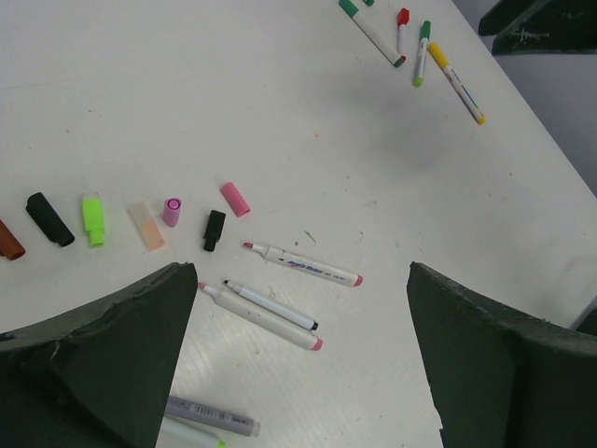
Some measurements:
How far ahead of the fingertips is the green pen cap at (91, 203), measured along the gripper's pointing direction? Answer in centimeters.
10.3 centimeters
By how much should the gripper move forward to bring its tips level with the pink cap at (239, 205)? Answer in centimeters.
13.6 centimeters
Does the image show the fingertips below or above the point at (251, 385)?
above
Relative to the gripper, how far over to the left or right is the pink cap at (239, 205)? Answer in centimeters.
5.4 centimeters to the left
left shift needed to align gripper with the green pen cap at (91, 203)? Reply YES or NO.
YES
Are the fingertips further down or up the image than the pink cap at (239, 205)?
down
